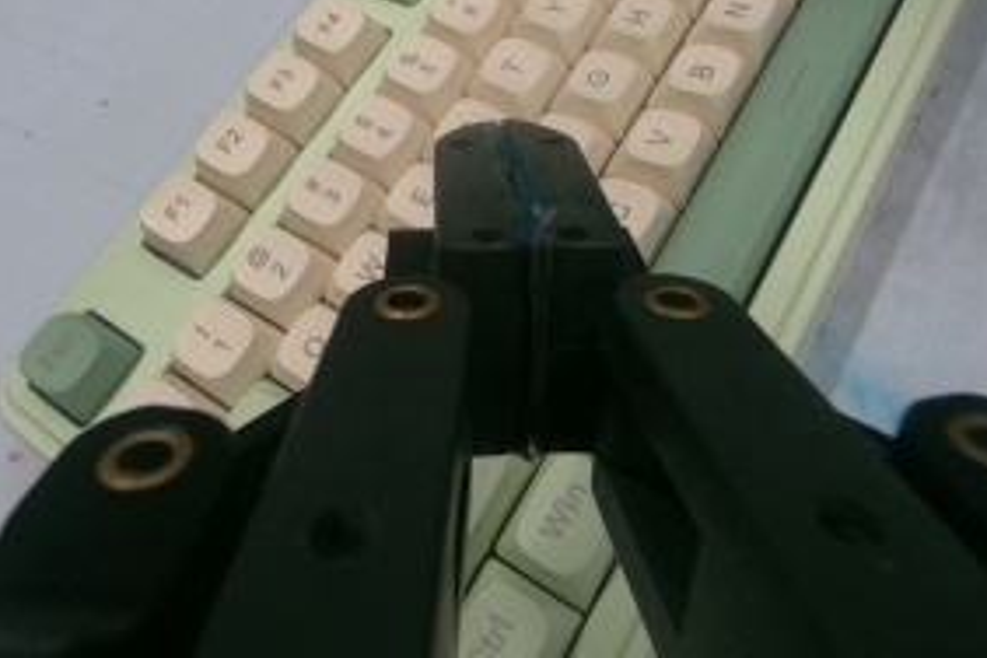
With pixel x growing to the right, is the x of the green escape key @ column 78, row 355 minus the x of the dark green space bar positive or negative?
A: positive
B: negative
Answer:
B
If paint floods the photo upward from the bottom, does the dark green space bar stay clear of it longer than the green escape key @ column 78, row 355?
A: no
B: yes
Answer:
B
Filling the blank in 'the dark green space bar is to the ___ of the green escape key @ column 78, row 355', which word makes it false, left or right?
A: left
B: right
Answer:
A
Using screen coordinates where y increases downward, is the dy needed to move a cursor from the green escape key @ column 78, row 355 to the dark green space bar positive or negative?
A: negative
B: positive
Answer:
A
